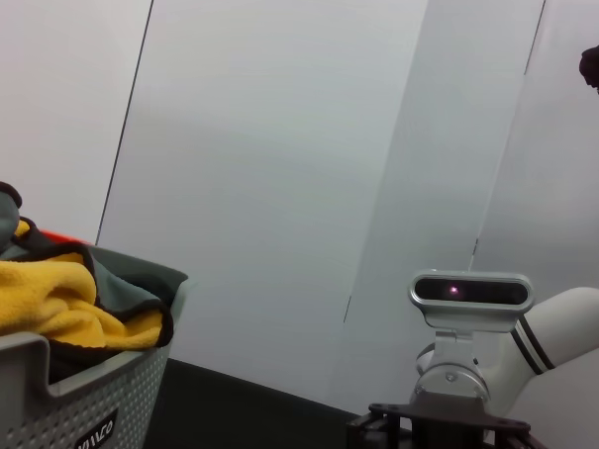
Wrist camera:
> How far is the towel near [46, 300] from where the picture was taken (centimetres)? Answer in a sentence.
Its depth is about 34.2cm.
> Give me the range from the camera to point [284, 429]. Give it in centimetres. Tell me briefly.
About 73.3cm from the camera.
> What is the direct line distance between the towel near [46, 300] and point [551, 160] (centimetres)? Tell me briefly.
Somewhere around 61.7cm.
